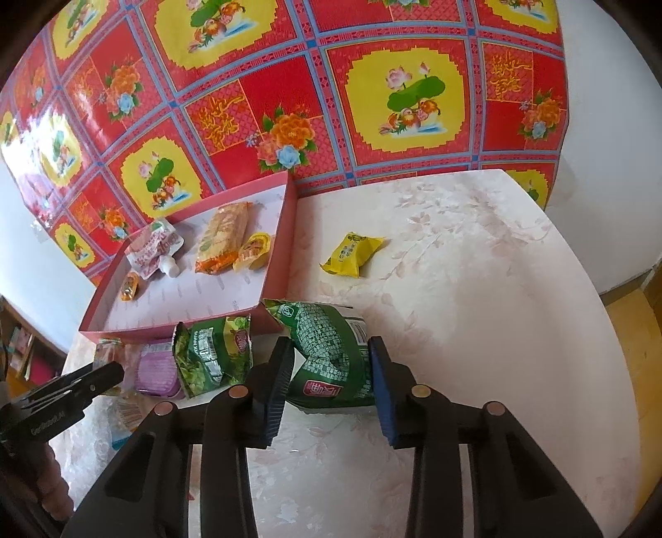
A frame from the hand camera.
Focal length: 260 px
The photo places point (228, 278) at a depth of 8.1 in.
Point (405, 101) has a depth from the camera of 7.3 in.
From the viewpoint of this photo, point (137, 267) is 8.8 in away.
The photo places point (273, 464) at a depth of 4.2 in.
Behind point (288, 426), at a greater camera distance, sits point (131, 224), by 6.3 in.
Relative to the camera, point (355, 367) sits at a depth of 3.9 in.
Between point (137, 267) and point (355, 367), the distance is 10.4 in.
